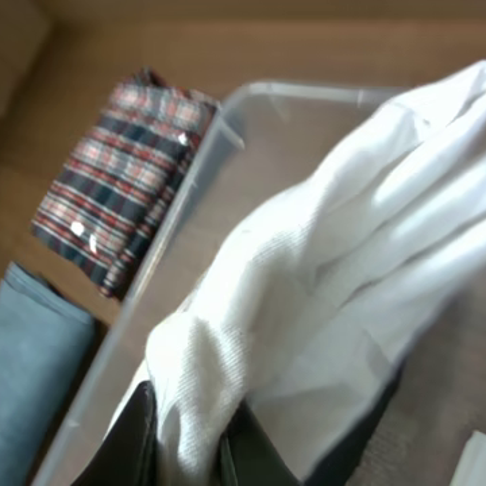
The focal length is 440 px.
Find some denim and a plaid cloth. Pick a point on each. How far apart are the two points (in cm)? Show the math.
Denim: at (7, 386), depth ≈ 43.7 cm
Plaid cloth: at (100, 213), depth ≈ 44.3 cm
Difference across the image ≈ 19.7 cm
Depth difference = 44.3 - 43.7 = 0.6 cm
Distance = sqrt(difference across the image^2 + depth difference^2) = sqrt(19.7^2 + 0.6^2) = 19.7 cm
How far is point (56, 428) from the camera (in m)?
0.445
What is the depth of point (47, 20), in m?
0.789
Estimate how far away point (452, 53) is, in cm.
34.6
